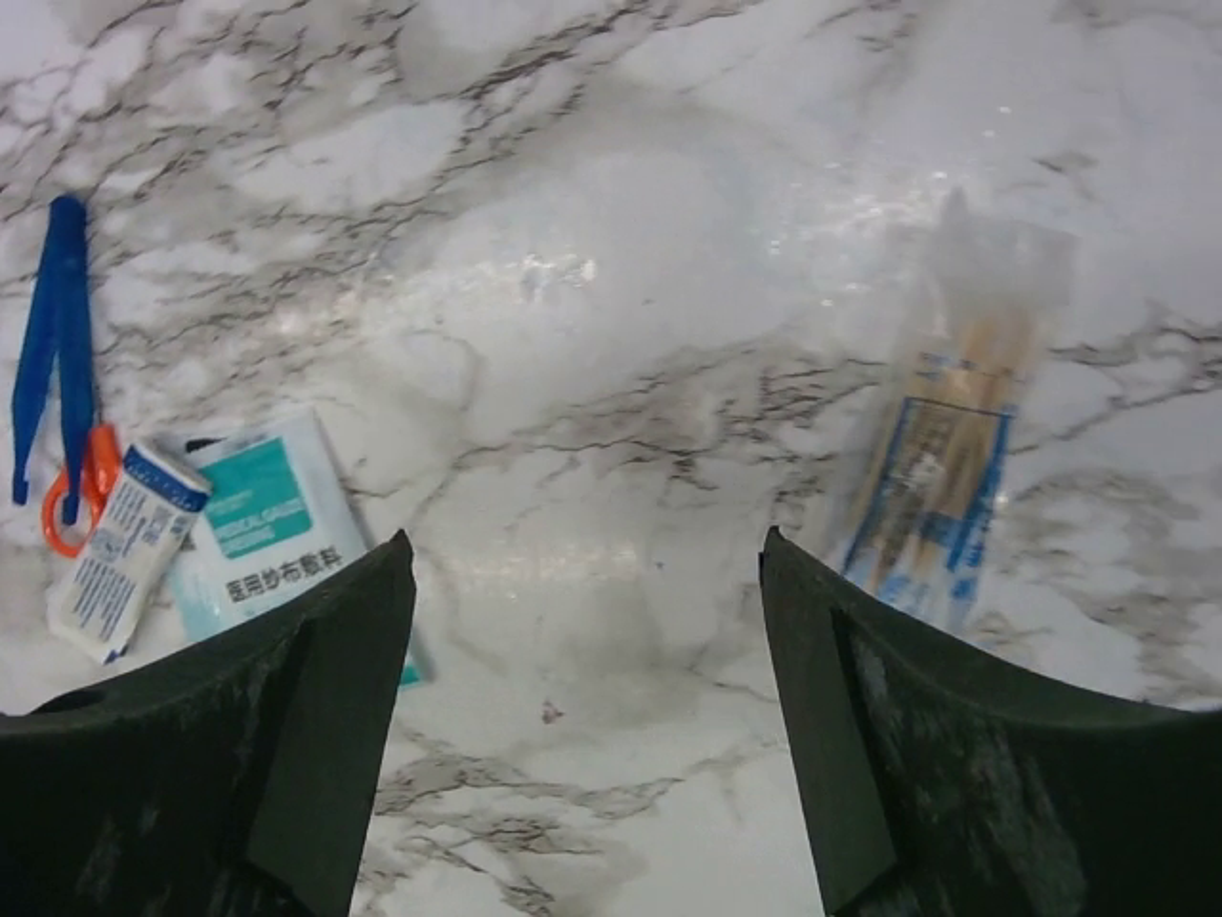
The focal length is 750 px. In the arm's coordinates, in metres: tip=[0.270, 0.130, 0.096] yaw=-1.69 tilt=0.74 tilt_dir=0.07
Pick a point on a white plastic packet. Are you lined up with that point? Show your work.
White plastic packet: at (919, 472)
Going straight down, the gripper lands at: (643, 486)
Gap right in the image ~ 0.080 m
Gap up in the image ~ 0.006 m
Image right, in the arm's axes = (cos(yaw), sin(yaw)) = (cos(-1.69), sin(-1.69)) = (-0.119, -0.993)
Image up, in the arm's axes = (-sin(yaw), cos(yaw)) = (0.993, -0.119)
Move = gap right * image right + gap up * image up = 0.080 * (-0.119, -0.993) + 0.006 * (0.993, -0.119) = (-0.004, -0.080) m
New position = tip + move = (0.270, 0.130) + (-0.004, -0.080) = (0.266, 0.050) m
Length of the move = sqrt((-0.004)**2 + (-0.080)**2) = 0.080 m
Lined up (within 0.02 m)? 0.080 >= 0.02, so no
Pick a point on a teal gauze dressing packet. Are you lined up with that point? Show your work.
Teal gauze dressing packet: at (273, 533)
Going straight down, the gripper lands at: (643, 486)
Gap right in the image ~ -0.121 m
Gap up in the image ~ -0.016 m
Image right, in the arm's axes = (cos(yaw), sin(yaw)) = (cos(-1.69), sin(-1.69)) = (-0.119, -0.993)
Image up, in the arm's axes = (-sin(yaw), cos(yaw)) = (0.993, -0.119)
Move = gap right * image right + gap up * image up = -0.121 * (-0.119, -0.993) + (-0.016) * (0.993, -0.119) = (-0.001, 0.122) m
New position = tip + move = (0.270, 0.130) + (-0.001, 0.122) = (0.269, 0.252) m
Length of the move = sqrt((-0.001)**2 + 0.122**2) = 0.122 m
Lined up (within 0.02 m)? 0.122 >= 0.02, so no
